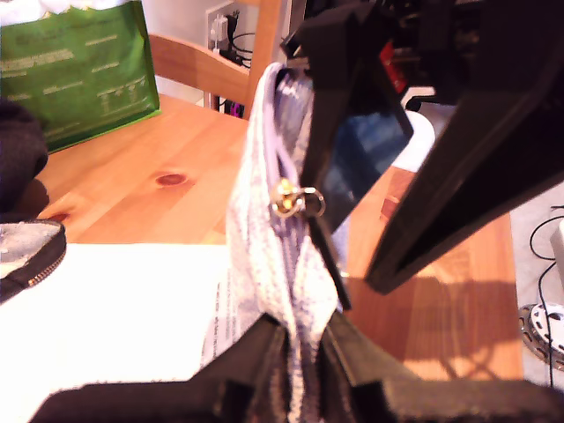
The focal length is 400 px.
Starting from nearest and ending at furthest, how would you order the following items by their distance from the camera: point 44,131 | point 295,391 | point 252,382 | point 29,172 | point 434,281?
point 252,382 < point 295,391 < point 29,172 < point 434,281 < point 44,131

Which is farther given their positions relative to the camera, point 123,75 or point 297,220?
point 123,75

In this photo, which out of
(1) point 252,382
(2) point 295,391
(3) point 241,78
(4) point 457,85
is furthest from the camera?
(3) point 241,78

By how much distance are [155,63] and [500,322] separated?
0.58 metres

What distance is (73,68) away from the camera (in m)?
0.38

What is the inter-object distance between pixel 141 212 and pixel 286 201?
0.949ft

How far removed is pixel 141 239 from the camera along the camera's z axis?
344 mm

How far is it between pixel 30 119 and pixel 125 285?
6.49 inches

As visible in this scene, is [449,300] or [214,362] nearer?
[214,362]

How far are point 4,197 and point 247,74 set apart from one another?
0.36 metres

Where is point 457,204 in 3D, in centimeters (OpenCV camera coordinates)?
(4.8, -0.3, 11.2)

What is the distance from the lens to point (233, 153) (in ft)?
1.51

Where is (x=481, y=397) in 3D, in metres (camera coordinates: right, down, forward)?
(0.026, 0.024, 0.054)

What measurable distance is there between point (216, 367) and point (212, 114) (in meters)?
0.47

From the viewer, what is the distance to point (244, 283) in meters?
0.12

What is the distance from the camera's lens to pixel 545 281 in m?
1.43

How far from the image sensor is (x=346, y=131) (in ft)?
0.46

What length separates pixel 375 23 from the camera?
0.471 ft

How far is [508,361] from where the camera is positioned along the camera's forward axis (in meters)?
0.30

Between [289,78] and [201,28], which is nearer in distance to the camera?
[289,78]

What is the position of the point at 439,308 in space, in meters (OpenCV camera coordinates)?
(0.126, 0.077, 0.334)

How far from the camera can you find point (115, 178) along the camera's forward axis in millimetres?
398

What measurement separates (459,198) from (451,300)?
0.26 m
